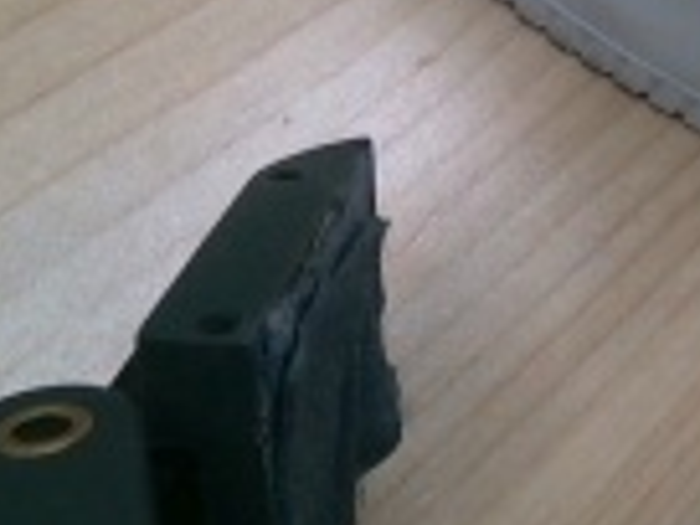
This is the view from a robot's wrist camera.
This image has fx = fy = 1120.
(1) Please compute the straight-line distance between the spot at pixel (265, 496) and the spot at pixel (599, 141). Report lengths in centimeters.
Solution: Approximately 8.3 centimeters.
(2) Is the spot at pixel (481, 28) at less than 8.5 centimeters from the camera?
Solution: no
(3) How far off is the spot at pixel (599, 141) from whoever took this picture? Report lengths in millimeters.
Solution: 142 millimeters.
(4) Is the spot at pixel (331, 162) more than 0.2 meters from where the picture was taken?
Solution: no
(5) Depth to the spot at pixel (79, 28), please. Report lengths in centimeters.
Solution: That's 13.9 centimeters.
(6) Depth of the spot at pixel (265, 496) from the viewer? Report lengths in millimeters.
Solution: About 74 millimeters.
